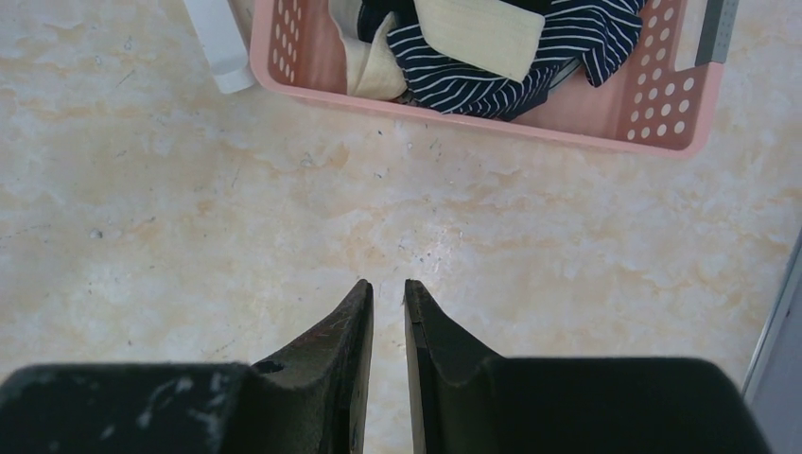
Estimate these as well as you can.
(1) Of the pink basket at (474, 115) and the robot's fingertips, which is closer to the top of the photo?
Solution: the pink basket at (474, 115)
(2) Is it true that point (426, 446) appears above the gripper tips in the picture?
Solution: no
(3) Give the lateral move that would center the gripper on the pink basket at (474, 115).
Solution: 5.1 centimetres to the right
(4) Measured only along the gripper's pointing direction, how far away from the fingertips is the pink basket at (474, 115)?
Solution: approx. 14.5 centimetres
